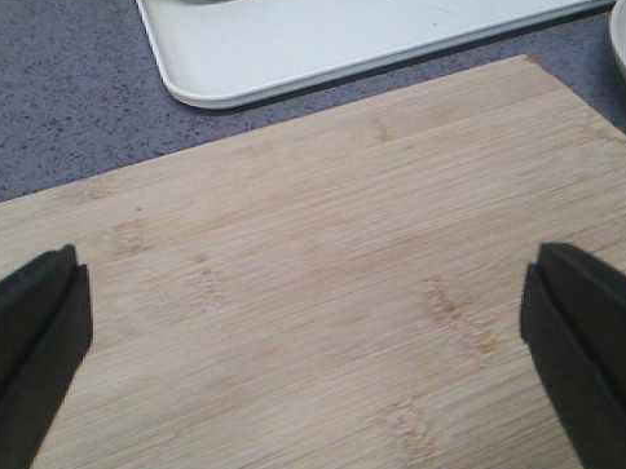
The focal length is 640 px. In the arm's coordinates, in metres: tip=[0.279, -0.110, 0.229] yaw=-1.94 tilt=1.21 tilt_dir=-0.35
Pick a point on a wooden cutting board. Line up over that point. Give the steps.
Wooden cutting board: pixel (342, 246)
Going straight down, the gripper lands: below the image
Error right in the image: about 0.015 m
Error up in the image: about 0.096 m
Image right, in the arm's axes = (cos(yaw), sin(yaw)) = (cos(-1.94), sin(-1.94)) = (-0.361, -0.933)
Image up, in the arm's axes = (-sin(yaw), cos(yaw)) = (0.933, -0.361)
Move = error right * image right + error up * image up = 0.015 * (-0.361, -0.933) + 0.096 * (0.933, -0.361) = (0.084, -0.049) m
Goal = tip + move = (0.279, -0.110) + (0.084, -0.049) = (0.363, -0.159) m
Distance to move = sqrt(0.084^2 + (-0.049)^2) = 0.097 m
Already lined up (within 0.02 m)? 0.097 >= 0.02, so no
